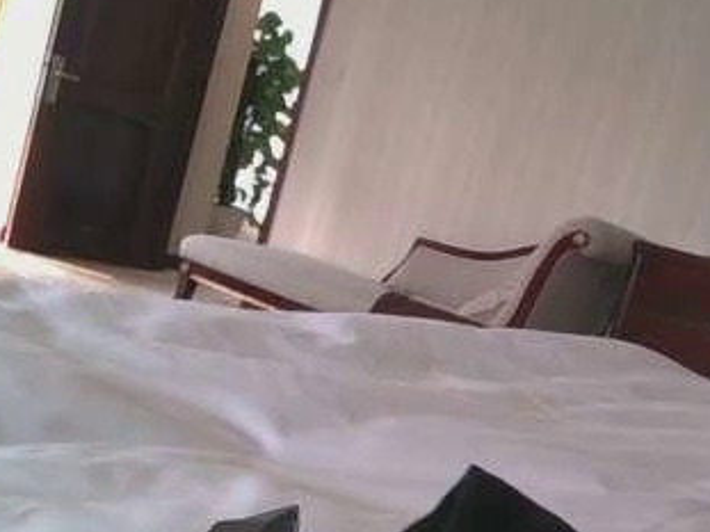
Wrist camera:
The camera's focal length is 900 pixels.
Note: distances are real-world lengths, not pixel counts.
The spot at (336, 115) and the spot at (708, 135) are 1.89 meters apart.
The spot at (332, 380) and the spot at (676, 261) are 2.61 meters apart.
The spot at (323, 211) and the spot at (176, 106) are 1.19 meters apart.
